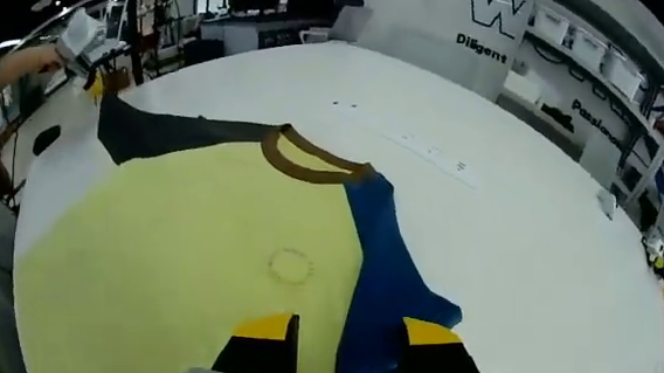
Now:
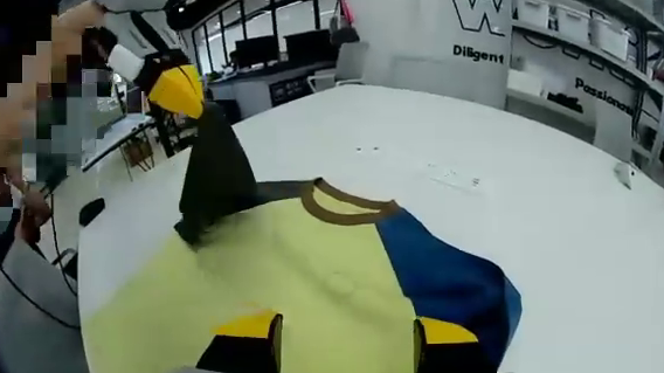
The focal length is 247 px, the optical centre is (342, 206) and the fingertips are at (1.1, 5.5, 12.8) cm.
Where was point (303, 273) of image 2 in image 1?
[252, 231]
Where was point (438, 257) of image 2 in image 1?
[396, 242]
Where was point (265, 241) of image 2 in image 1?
[215, 187]
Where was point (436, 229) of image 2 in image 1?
[400, 209]
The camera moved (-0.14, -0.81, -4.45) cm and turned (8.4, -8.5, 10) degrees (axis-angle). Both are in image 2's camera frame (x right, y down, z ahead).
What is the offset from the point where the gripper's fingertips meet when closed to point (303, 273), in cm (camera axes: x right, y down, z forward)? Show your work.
Match in image 1: (252, 231)
Lens distortion: small
Corrected for the turn = (252, 231) rotated by (-8.4, 8.5, -10) degrees = (298, 279)
Parallax in y = 279 - 273 = 6 px, too small to triangulate
Estimated depth: about 24.2 cm
Right of the camera: about -4.0 cm
Down from the camera: about 6.8 cm
From the fingertips = (right, down, depth) - fingertips = (-4.0, 6.8, 24.2) - (1.1, 5.5, 12.8) = (-5.1, 1.3, 11.4) cm
Would closing now pinch that exact spot? no
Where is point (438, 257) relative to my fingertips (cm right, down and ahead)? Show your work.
Match in image 1: (396, 242)
Lens distortion: too large to triangulate
Estimated depth: about 23.3 cm
Right of the camera: about 9.8 cm
Down from the camera: about 5.2 cm
From the fingertips = (right, down, depth) - fingertips = (9.8, 5.2, 23.3) - (1.1, 5.5, 12.8) = (8.7, -0.3, 10.5) cm
Would closing now pinch that exact spot? no
